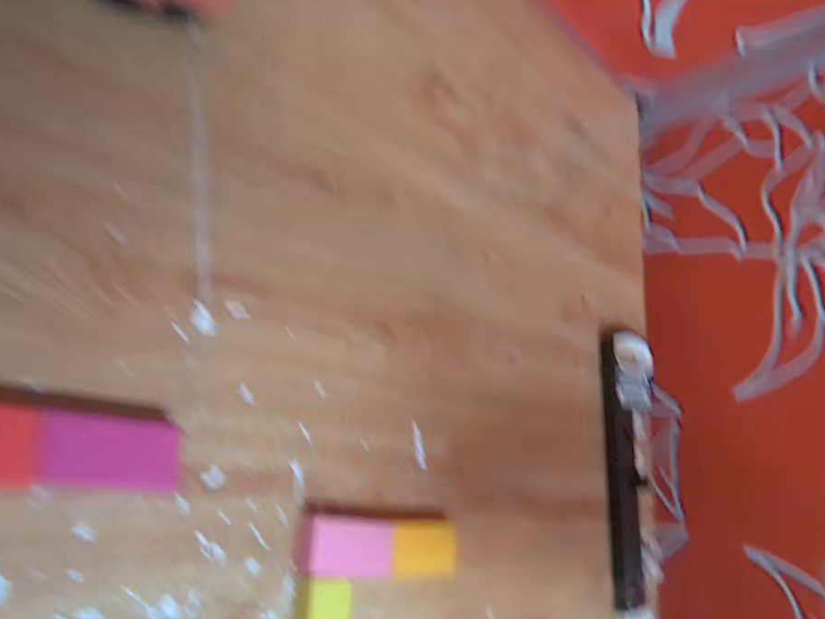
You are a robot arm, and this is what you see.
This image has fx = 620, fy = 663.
[request] The pink block at (98, 449) is how far from the camera?
[A] 108 centimetres
[B] 53 centimetres
[C] 220 centimetres
[D] 26 centimetres
[reply] D
[request] Can you estimate how long the pink block at (98, 449) is?
[A] 6 centimetres
[B] 12 centimetres
[reply] A
